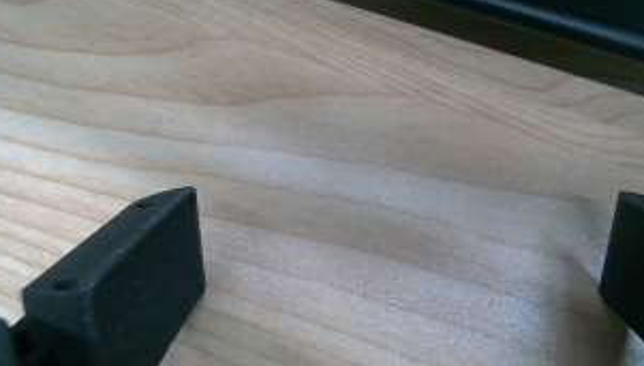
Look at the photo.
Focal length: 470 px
**Question:** Which one is deeper in the image, the point at (x=396, y=125) or the point at (x=285, y=358)?
**Answer:** The point at (x=396, y=125).

**Question:** Please tell me the depth of the point at (x=292, y=202) as seen from the camera.
**Answer:** About 4.4 inches.

**Question:** Along the viewing direction, how far away is the point at (x=18, y=78)?
**Answer:** About 5.6 inches.

**Question:** Is the point at (x=520, y=105) out past 2.7 inches from the camera?
**Answer:** Yes.

**Question:** Report the point-to-point distance between the point at (x=18, y=78) and the point at (x=292, y=202).
**Answer:** About 3.7 inches.

**Question:** Along the viewing direction, how far away is the point at (x=450, y=90)?
**Answer:** About 4.7 inches.

